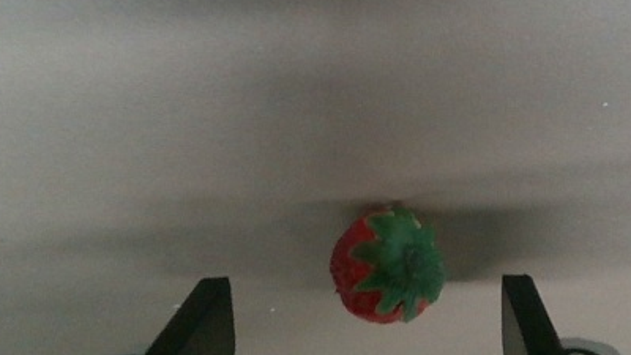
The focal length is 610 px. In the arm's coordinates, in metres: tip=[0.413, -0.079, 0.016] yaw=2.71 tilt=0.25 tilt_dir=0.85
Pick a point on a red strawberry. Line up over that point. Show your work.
Red strawberry: pixel (385, 267)
Spot straight below the gripper: (369, 314)
Gap right in the picture ≈ 0.005 m
Gap up in the picture ≈ 0.016 m
Picture right, in the arm's axes = (cos(yaw), sin(yaw)) = (cos(2.71), sin(2.71)) = (-0.908, 0.418)
Picture up, in the arm's axes = (-sin(yaw), cos(yaw)) = (-0.418, -0.908)
Move = gap right × picture right + gap up × picture up = 0.005 × (-0.908, 0.418) + 0.016 × (-0.418, -0.908) = (-0.011, -0.012) m
Target = tip + move = (0.413, -0.079) + (-0.011, -0.012) = (0.402, -0.091) m
Distance to move = √((-0.011)² + (-0.012)²) = 0.016 m
Lined up already (within 0.02 m)? 0.016 < 0.02, so yes
